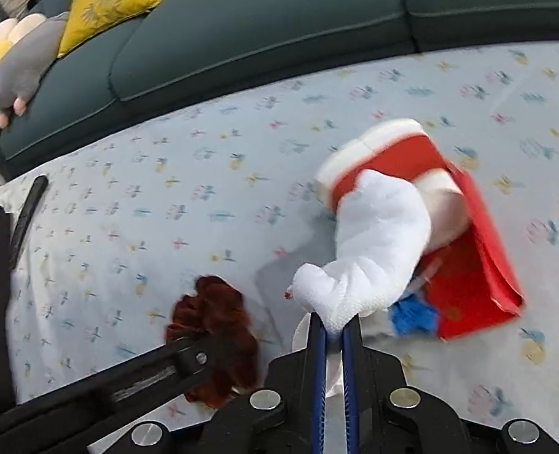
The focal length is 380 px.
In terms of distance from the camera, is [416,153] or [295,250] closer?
[416,153]

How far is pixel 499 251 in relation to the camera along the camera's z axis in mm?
175

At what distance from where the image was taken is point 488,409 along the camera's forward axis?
0.529 ft

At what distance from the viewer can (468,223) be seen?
0.628ft

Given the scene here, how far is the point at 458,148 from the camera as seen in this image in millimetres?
249

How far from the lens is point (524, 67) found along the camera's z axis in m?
0.261

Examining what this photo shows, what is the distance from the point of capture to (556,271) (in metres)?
0.178

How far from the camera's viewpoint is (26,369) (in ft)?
1.087

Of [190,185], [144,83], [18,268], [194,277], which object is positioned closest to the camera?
[194,277]

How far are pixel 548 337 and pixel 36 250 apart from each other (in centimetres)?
53.8

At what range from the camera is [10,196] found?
57.2 centimetres

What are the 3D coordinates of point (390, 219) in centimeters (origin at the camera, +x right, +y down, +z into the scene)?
(4.1, -0.3, 13.7)

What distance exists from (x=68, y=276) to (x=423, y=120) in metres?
0.378

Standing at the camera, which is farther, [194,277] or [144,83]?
[144,83]

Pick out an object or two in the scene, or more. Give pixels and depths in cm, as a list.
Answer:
- cup (387, 156): 22.6 cm
- sock (376, 241): 13.5 cm

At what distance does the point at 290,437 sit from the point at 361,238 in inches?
3.33

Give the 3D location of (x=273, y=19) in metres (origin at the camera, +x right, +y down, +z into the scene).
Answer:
(-0.024, -0.401, 0.663)

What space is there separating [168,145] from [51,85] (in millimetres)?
891
